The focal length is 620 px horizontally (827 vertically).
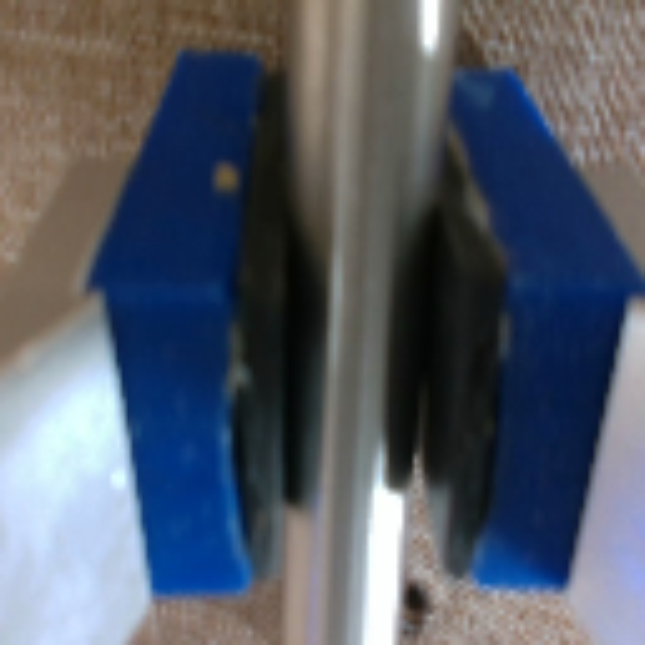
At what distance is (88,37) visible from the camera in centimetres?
14.5

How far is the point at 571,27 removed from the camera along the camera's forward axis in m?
0.14

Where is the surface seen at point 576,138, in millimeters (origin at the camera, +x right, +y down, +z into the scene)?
(58, -31, 143)

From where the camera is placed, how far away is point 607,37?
0.448 feet

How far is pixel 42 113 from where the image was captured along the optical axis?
15.1 centimetres

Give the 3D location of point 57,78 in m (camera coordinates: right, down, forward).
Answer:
(-0.063, -0.043, 0.149)

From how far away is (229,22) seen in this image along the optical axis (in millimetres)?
139

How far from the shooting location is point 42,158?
0.15m

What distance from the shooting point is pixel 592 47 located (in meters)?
0.14

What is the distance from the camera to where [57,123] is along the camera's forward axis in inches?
5.95

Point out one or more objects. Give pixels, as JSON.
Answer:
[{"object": "topmost drawer handle", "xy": [365, 153]}]
